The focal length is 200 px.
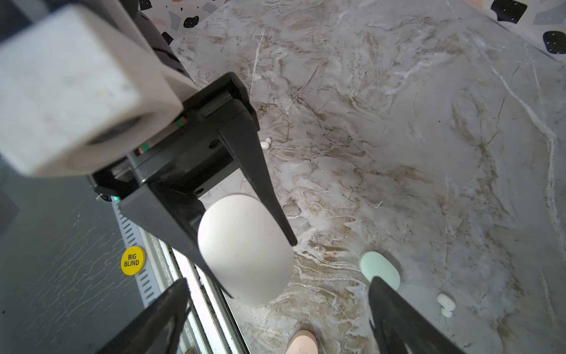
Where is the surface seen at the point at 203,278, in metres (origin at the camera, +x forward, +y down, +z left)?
(0.363, 0.177, 0.138)

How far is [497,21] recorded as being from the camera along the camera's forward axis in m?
0.402

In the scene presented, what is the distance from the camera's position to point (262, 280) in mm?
105

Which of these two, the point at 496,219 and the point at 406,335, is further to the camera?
the point at 496,219

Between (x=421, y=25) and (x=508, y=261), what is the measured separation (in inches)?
17.09

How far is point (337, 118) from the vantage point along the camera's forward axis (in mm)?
397

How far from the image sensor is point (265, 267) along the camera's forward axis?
0.105 metres

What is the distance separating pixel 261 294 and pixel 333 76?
0.427 meters

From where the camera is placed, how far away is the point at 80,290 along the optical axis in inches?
15.67

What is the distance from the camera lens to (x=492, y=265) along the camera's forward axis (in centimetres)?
29.3

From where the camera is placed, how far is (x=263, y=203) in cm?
11.4

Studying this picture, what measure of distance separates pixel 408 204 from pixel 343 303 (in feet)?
0.609

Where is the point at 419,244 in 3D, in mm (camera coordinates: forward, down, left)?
(316, 103, -224)

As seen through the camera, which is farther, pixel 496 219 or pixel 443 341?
pixel 496 219

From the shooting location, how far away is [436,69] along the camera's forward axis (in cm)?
38.6

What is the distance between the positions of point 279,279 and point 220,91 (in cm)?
10.7

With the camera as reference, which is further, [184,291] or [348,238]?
[348,238]
